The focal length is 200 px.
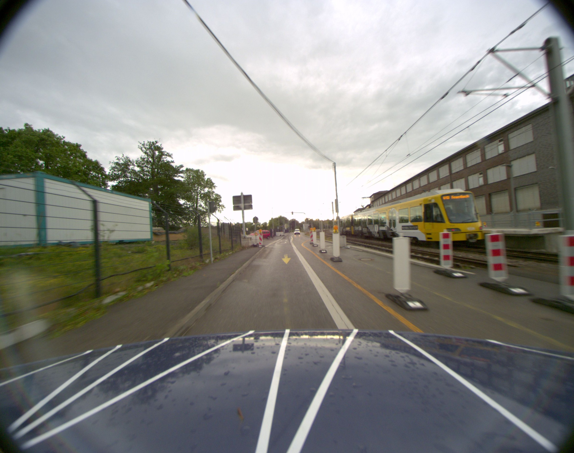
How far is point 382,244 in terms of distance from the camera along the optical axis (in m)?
17.1

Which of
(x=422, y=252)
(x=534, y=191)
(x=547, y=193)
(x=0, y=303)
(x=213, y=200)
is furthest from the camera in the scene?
(x=213, y=200)

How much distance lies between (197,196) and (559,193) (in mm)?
60301

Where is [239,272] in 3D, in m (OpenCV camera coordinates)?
(-1.81, 1.62, 7.52)

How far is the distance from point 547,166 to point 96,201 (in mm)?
48373

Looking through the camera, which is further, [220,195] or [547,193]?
[220,195]

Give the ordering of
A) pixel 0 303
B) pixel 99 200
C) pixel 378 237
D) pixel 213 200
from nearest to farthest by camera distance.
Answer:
pixel 0 303
pixel 99 200
pixel 378 237
pixel 213 200

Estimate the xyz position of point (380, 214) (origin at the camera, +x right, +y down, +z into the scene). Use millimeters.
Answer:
(9699, -1460, 21099)

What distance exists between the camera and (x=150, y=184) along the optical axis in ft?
142

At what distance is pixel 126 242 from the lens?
11263 millimetres

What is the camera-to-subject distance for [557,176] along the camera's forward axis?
6.40 m

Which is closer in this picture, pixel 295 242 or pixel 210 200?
pixel 295 242

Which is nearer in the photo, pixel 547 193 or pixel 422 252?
pixel 422 252

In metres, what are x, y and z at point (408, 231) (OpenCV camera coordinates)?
(9.45, 0.25, 15.76)

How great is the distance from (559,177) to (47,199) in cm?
1797

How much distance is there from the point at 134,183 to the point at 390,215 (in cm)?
5773

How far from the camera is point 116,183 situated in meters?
47.3

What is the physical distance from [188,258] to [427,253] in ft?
41.4

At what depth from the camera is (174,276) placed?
680cm

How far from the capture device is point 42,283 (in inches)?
198

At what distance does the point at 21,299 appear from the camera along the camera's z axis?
12.5 feet

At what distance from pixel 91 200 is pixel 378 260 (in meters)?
13.8

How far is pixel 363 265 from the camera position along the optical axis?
8611 mm
